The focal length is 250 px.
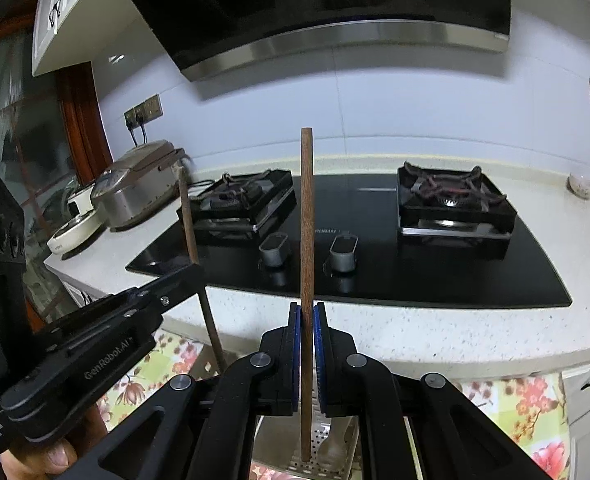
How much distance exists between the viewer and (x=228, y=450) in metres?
0.042

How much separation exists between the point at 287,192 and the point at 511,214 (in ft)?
1.569

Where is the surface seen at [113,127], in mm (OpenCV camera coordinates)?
(-898, -566, 921)

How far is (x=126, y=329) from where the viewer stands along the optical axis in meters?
0.085

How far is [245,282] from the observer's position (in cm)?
35.6

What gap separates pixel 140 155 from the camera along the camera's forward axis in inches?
25.67

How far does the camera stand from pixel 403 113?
1.932ft

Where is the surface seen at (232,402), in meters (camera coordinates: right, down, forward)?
(-0.018, 0.045, 0.059)

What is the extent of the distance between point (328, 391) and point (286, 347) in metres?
0.025

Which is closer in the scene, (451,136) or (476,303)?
(476,303)

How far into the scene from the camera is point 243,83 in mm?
676

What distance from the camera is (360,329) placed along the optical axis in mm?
255

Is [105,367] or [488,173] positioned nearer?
[105,367]

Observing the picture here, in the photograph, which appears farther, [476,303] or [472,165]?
[472,165]

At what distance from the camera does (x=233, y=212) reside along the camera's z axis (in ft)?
1.563

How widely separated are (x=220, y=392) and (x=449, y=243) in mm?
384

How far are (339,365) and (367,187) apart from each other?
53.6 centimetres

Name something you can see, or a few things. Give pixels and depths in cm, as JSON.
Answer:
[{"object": "black gas hob", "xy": [384, 265], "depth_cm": 33.1}, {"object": "white utensil basket", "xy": [298, 467], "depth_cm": 19.9}, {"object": "white counter", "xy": [445, 327], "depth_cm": 22.8}]
